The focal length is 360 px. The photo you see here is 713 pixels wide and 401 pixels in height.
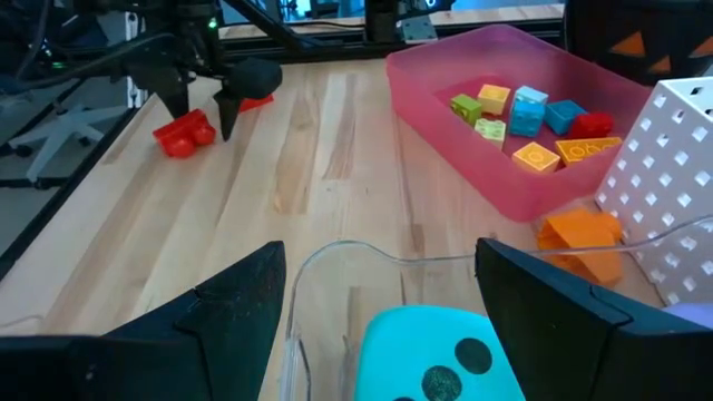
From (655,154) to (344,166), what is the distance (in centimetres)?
27.1

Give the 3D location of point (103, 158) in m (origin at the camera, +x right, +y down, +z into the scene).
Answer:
(-0.314, -0.050, 0.449)

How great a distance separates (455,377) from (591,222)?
20.6 centimetres

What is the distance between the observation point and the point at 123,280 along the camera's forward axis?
32.0cm

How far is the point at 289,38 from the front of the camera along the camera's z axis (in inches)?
22.70

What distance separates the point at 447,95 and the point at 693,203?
303 millimetres

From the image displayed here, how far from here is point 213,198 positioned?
383 mm

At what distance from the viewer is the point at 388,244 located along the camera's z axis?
0.326 metres

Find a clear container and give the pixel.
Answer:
(333, 262)

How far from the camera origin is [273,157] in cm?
42.4

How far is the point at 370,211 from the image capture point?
35.6 cm

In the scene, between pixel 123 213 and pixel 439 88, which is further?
pixel 439 88

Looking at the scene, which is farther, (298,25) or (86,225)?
(298,25)

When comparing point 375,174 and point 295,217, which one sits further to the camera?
point 375,174

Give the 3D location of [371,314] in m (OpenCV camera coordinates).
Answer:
(0.012, 0.090, 0.282)

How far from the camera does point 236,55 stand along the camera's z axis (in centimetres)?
59.6

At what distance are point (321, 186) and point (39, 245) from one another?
28.4 centimetres

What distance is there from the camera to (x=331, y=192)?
1.242 ft
